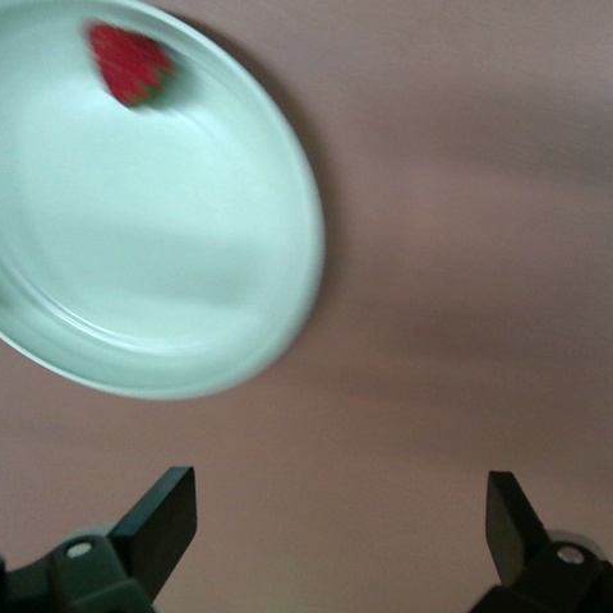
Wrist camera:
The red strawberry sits nineteen centimetres from the gripper's fingertips.
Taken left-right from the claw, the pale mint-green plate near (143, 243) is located eleven centimetres to the left.
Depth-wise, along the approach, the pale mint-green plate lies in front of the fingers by eleven centimetres.
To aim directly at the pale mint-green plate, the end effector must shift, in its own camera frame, up.
